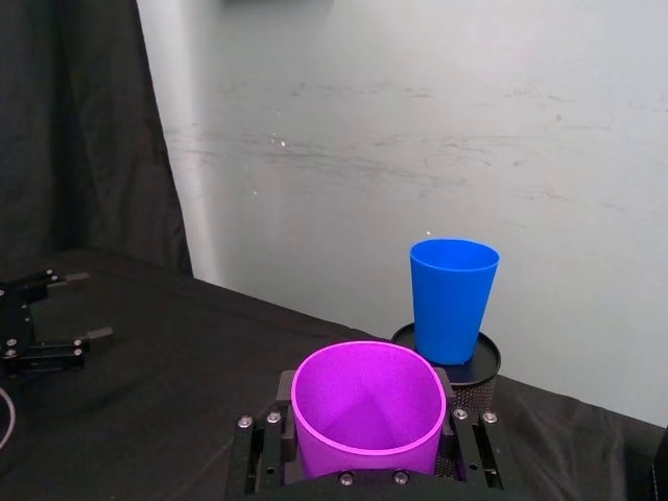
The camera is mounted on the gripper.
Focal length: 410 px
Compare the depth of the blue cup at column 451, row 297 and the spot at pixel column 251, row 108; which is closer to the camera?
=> The blue cup at column 451, row 297.
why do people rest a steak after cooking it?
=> resting it helps the meat hold on to its juices when it's cut.
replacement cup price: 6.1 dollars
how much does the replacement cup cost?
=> it costs 6.1 dollars.
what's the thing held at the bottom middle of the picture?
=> a purple cup
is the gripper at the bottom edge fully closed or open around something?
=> it's open around the thing it's holding, not fully closed.
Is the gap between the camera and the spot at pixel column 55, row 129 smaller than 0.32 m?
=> No.
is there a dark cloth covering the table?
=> yes, the table is covered with a dark cloth.
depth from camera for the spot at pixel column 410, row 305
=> 0.818 m.
